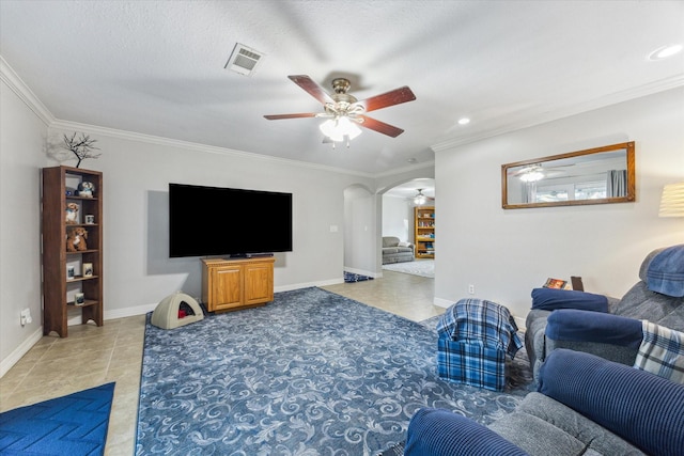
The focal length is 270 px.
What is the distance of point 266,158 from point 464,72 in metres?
3.50

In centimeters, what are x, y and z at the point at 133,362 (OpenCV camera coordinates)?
(-188, 121, 248)

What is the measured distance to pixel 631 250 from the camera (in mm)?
2576

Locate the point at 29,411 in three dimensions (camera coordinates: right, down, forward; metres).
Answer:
(-2.06, 1.21, 1.82)

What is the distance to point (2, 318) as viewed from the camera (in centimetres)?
224

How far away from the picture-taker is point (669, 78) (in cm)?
234

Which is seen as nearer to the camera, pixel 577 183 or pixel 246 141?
pixel 577 183

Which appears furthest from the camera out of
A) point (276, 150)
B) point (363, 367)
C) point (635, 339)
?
point (276, 150)

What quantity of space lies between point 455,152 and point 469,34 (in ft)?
7.48

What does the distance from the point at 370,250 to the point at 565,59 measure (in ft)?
16.8

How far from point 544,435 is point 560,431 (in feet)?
0.26

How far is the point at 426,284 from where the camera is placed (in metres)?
5.74

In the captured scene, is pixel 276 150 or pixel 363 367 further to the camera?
pixel 276 150

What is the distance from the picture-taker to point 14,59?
210cm

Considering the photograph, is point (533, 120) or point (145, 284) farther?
point (145, 284)

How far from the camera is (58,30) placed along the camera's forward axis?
5.89 feet

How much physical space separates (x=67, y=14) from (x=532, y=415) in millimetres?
3218

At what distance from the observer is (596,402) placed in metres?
1.08

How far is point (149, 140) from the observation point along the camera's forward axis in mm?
3814

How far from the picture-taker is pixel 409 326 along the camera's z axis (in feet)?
10.9

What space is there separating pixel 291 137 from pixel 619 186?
3.64 m

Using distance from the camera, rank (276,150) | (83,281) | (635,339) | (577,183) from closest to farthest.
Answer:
(635,339)
(577,183)
(83,281)
(276,150)

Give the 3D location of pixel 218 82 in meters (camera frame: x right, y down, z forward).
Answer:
(-1.08, -1.27, 2.40)
